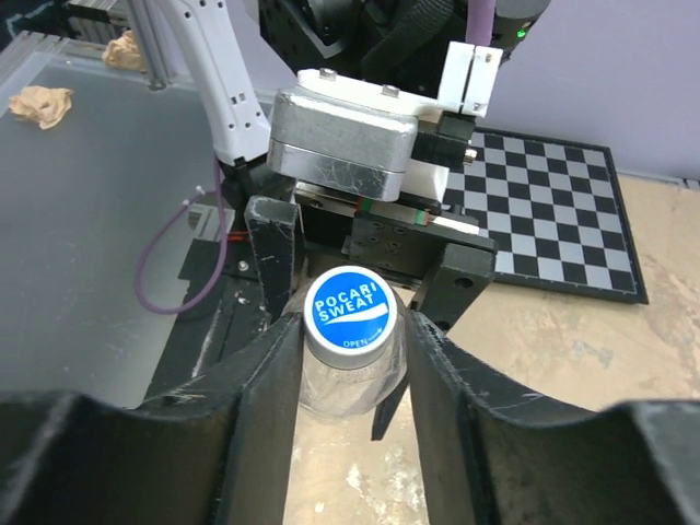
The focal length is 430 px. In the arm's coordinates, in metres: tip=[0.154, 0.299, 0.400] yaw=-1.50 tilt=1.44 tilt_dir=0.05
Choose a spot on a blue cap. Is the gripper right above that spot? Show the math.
Blue cap: pixel (351, 311)
Where the gripper would land: (354, 320)
Offset right in the image ≈ -0.002 m
Offset up in the image ≈ -0.005 m (as if seen from straight overhead; perspective puts the point's pixel above the landing spot)
Image right, in the arm's axes = (cos(yaw), sin(yaw)) = (cos(-1.50), sin(-1.50)) = (0.071, -0.997)
Image up, in the arm's axes = (-sin(yaw), cos(yaw)) = (0.997, 0.071)
Move = offset right × image right + offset up × image up = -0.002 × (0.071, -0.997) + (-0.005) × (0.997, 0.071) = (-0.005, 0.002) m
Goal = tip + move = (0.154, 0.299) + (-0.005, 0.002) = (0.149, 0.301) m
Distance to move = √((-0.005)² + 0.002²) = 0.005 m
Lined up (within 0.02 m)? 0.005 < 0.02, so yes
